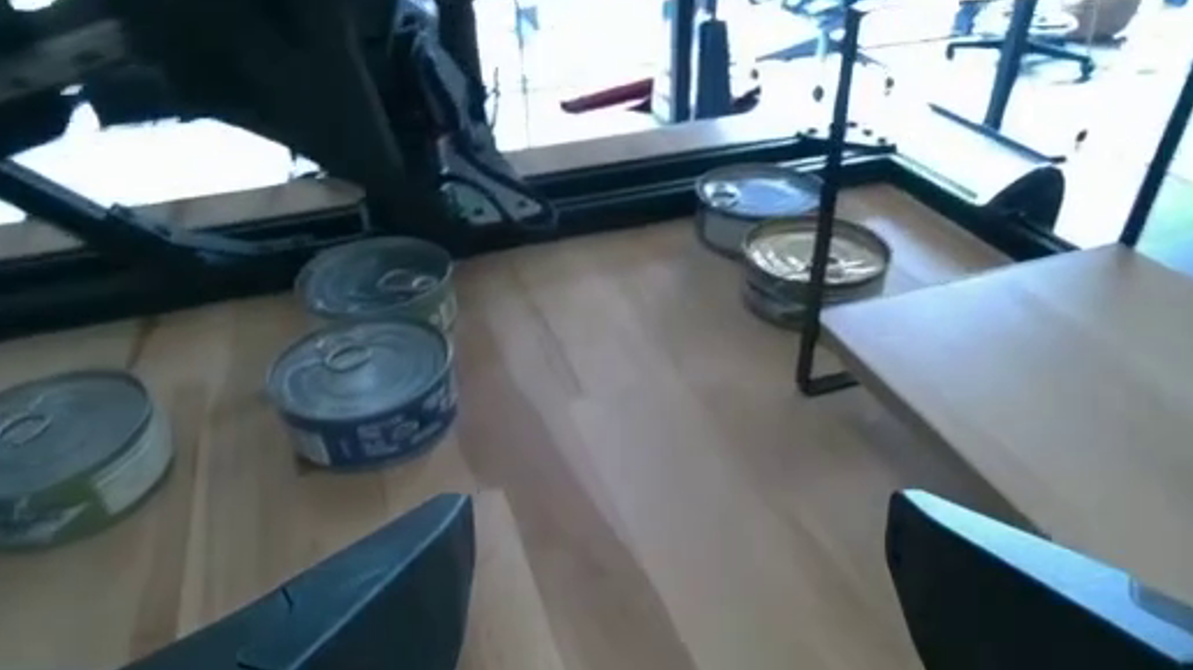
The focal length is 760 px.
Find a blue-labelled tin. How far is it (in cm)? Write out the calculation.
Pixel: (362, 390)
Edge pixels: (276, 405), (453, 385)
Span in the image = sqrt((453 - 276)^2 + (405 - 385)^2) = 178 px
True span: about 7.8 cm
Distance from the camera = focal length * true span / span in the image = 760 * 7.8 / 178 = 33.3 cm
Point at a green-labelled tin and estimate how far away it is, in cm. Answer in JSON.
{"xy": [47, 460], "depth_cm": 30.6}
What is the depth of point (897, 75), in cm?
339.6
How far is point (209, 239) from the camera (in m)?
0.462
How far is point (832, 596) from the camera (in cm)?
28.6
